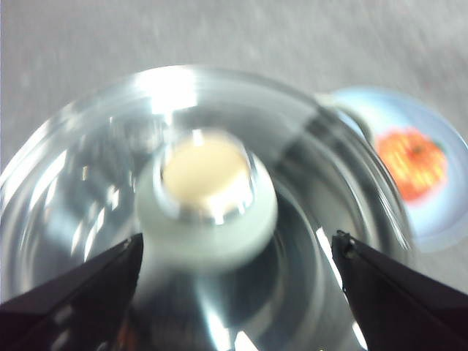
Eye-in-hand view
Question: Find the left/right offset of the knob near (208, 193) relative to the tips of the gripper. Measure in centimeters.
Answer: left by 1.3 centimeters

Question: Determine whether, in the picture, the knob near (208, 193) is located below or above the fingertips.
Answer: above

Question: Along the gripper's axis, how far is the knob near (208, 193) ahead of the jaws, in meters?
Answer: 0.014 meters

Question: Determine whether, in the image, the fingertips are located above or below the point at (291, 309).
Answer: above

